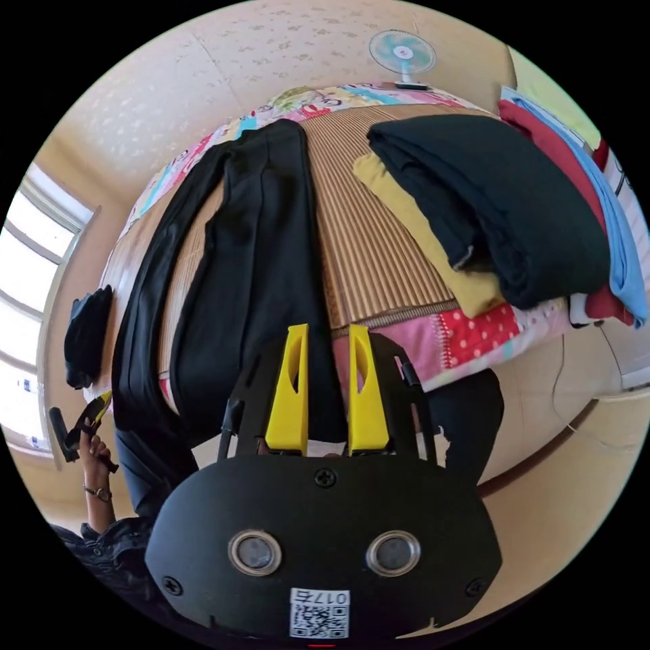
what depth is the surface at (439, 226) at 6 inches
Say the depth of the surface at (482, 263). 6 inches
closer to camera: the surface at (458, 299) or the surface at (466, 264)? the surface at (466, 264)
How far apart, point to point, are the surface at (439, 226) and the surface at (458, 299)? 3 inches
